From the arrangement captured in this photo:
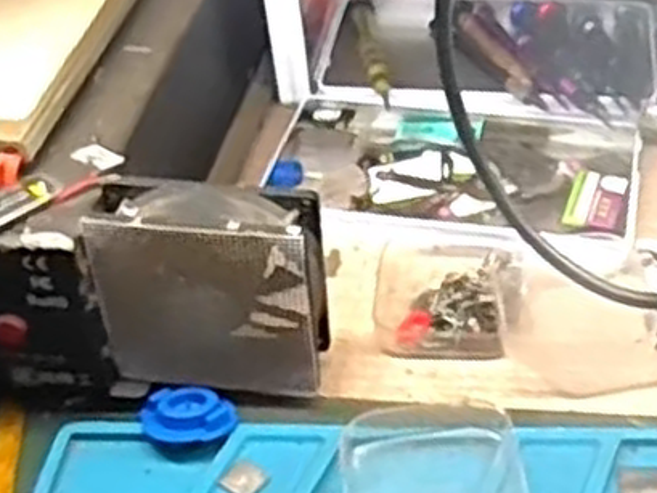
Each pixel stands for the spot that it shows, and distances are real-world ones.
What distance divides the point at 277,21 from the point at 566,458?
27.4cm

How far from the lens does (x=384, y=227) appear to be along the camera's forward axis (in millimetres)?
515

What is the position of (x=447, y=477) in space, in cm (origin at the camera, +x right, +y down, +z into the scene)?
(4.4, 8.5, 40.2)

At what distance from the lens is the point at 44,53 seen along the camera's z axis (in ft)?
1.507

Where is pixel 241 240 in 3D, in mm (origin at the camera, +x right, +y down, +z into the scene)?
(-30, -2, 392)

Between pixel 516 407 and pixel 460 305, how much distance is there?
0.049 m

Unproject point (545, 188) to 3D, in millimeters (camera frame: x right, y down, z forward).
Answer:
(106, -28, 525)

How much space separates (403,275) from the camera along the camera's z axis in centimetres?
48.8

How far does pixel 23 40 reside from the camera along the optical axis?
467mm

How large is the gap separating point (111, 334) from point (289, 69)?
7.93 inches

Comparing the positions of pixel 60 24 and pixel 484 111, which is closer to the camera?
pixel 60 24

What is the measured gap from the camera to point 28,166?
0.421 meters

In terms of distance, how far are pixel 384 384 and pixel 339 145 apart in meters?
0.159

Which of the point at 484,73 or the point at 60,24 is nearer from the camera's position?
the point at 60,24

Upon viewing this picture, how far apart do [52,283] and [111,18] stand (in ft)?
0.453

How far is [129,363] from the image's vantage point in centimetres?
44.4

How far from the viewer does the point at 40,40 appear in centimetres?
46.6

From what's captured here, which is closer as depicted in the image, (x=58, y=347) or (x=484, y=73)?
(x=58, y=347)

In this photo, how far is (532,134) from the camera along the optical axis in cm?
56.6

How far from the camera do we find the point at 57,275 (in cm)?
40.6

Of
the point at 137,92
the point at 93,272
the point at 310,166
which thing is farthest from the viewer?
the point at 310,166

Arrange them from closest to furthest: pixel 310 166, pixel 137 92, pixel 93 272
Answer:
pixel 93 272 < pixel 137 92 < pixel 310 166

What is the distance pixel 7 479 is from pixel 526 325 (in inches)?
8.27
